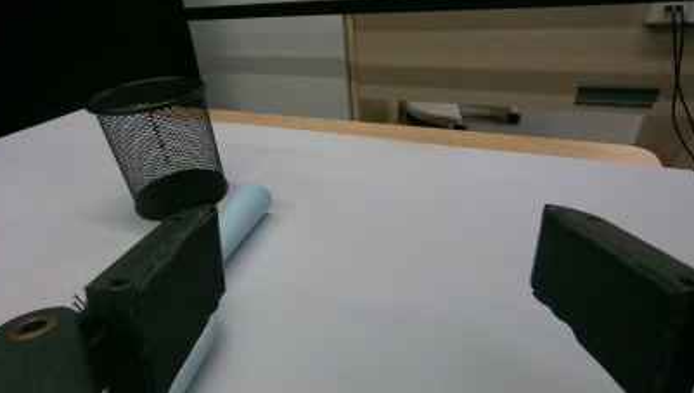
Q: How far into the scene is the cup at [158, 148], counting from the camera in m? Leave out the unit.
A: 0.284
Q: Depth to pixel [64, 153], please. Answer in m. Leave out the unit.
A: 0.463
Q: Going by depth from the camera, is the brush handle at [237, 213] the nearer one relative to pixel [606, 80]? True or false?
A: True
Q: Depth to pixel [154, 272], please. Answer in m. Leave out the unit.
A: 0.065
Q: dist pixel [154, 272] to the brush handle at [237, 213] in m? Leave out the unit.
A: 0.217
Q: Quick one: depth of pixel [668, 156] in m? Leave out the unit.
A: 1.276
